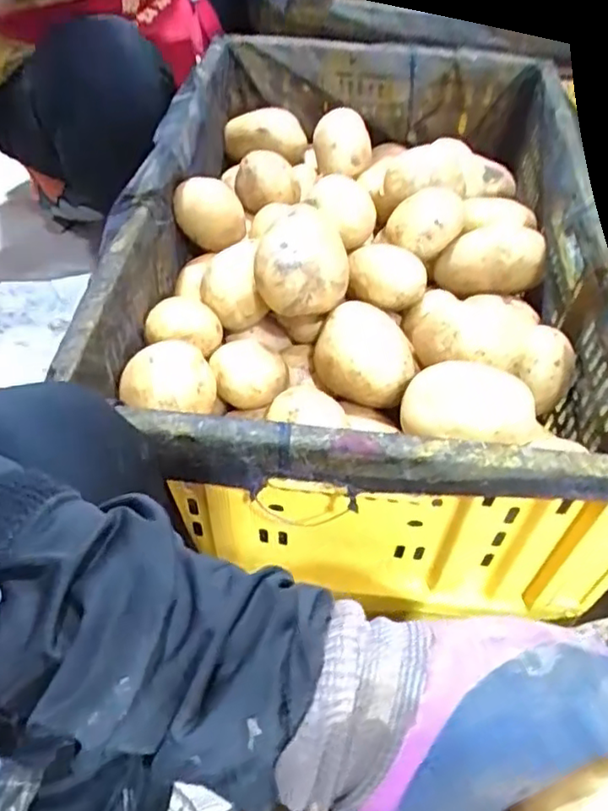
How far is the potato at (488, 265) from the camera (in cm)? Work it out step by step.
Opposite edges: (434, 265), (544, 260)
Actual size ≈ 10.4 cm
Size in the image = sqrt((544 - 434)^2 + (265 - 260)^2) = 110 px
Focal length ≈ 640 px
Depth = focal length * actual size / size in the image = 640 * 10.4 / 110 = 60.5 cm
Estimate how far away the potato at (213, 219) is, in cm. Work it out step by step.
Opposite edges: (209, 176), (209, 252)
Actual size ≈ 7.0 cm
Size in the image = 252 - 176 = 76 px
Depth = focal length * actual size / size in the image = 640 * 7.0 / 76 = 58.9 cm
